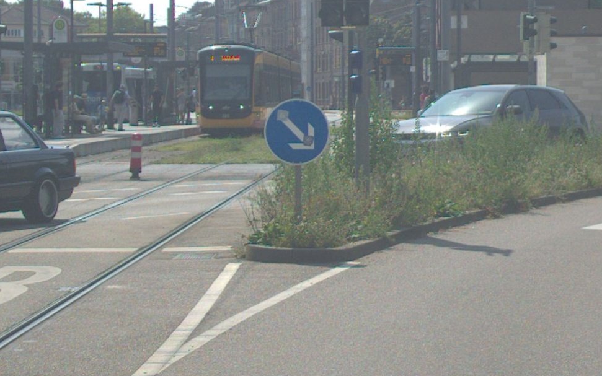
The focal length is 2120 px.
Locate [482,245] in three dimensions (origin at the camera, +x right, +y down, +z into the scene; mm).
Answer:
(1754, 555, 20556)

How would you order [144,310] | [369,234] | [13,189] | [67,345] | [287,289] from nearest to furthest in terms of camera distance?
[67,345]
[144,310]
[287,289]
[369,234]
[13,189]

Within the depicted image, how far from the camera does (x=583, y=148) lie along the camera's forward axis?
3206 cm

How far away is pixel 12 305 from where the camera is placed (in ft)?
48.6

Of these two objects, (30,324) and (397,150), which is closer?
(30,324)

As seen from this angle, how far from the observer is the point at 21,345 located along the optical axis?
1250 cm

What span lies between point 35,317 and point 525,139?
666 inches

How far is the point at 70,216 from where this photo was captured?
25.3 metres

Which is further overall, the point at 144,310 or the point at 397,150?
the point at 397,150

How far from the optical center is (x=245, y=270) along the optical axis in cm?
1763

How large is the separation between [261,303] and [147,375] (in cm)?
405

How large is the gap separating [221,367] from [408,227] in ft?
30.9

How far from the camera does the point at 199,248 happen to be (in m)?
20.1

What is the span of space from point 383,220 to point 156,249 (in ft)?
7.10

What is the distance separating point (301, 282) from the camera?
54.9ft

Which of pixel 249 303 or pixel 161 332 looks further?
pixel 249 303

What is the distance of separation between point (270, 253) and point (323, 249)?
0.47 metres

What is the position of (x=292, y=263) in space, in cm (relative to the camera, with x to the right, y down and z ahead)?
(-7, 67, 1907)

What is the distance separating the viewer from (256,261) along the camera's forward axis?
1845 cm

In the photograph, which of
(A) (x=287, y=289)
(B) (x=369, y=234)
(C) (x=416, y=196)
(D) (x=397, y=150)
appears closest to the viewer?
(A) (x=287, y=289)

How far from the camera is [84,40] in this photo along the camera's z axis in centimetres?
6311

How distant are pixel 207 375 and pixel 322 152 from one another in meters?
8.13

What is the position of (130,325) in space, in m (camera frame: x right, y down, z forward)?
(-1.09, 0.88, 13.70)
